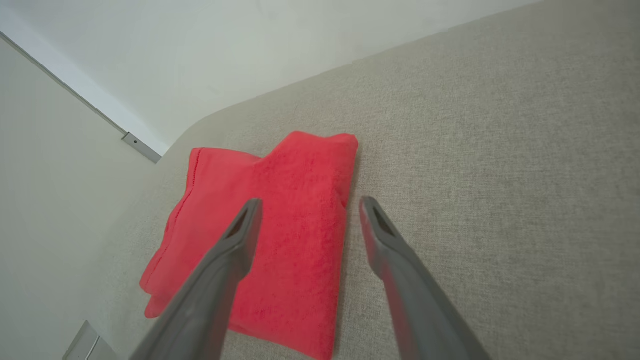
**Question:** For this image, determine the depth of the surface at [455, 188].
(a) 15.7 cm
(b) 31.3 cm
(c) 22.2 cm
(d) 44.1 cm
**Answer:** a

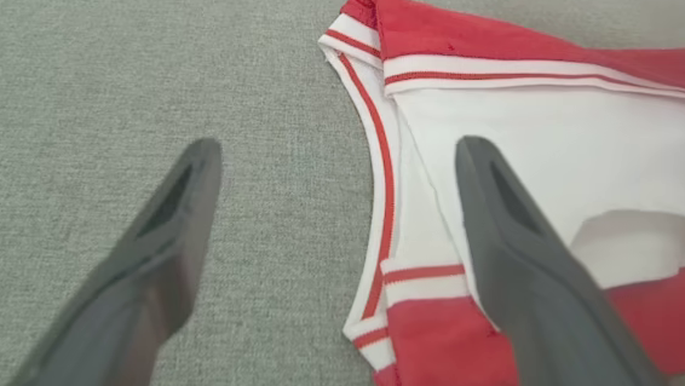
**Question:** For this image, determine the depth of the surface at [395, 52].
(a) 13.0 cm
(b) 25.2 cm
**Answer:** b

